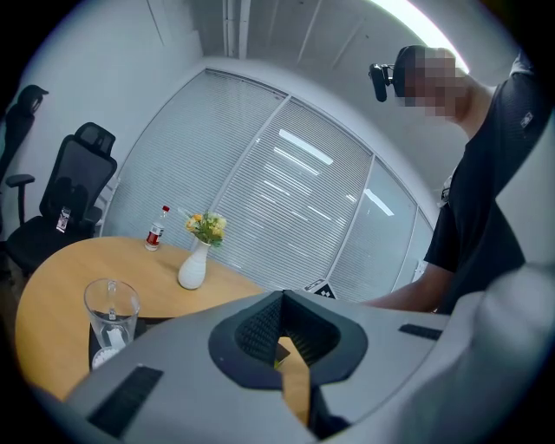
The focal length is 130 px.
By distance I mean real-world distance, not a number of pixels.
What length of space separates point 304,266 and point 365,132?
1.656 metres

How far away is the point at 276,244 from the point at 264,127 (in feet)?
3.268

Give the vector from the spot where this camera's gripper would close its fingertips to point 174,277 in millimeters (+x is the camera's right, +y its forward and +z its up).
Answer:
(-445, 329, -174)

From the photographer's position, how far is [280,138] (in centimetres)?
101.3

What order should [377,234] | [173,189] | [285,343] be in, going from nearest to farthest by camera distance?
[285,343] → [173,189] → [377,234]

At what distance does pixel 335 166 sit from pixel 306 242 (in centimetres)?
75.2

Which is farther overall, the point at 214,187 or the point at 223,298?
the point at 214,187

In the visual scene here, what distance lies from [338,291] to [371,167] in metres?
1.322

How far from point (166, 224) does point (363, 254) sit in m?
1.788

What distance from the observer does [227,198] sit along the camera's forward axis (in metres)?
0.934

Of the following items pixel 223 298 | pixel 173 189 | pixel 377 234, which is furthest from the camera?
pixel 377 234

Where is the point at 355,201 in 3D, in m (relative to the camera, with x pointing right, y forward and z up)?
(0.724, 1.138, 0.203)

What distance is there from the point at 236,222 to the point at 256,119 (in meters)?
0.925

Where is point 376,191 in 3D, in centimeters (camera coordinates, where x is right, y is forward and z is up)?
(105.5, 120.2, 34.3)

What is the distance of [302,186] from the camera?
3.420 ft

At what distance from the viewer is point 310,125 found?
1.071 metres

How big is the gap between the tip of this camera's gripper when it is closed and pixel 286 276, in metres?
0.978

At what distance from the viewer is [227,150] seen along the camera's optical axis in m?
0.930

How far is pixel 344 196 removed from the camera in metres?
1.116

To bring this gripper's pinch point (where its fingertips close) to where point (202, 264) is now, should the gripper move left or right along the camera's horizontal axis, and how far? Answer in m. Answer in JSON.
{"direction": "left", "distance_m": 0.308}

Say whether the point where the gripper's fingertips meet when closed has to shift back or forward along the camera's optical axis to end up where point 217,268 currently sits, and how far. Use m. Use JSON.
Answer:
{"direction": "forward", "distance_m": 0.652}

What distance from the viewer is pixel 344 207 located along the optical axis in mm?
1114

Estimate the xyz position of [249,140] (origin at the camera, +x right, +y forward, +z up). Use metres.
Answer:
(-0.245, 0.961, 0.677)

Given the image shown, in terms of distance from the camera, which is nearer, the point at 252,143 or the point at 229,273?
the point at 229,273

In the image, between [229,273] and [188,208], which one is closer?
[229,273]

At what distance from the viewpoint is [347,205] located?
3.675ft

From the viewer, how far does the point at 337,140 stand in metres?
1.123
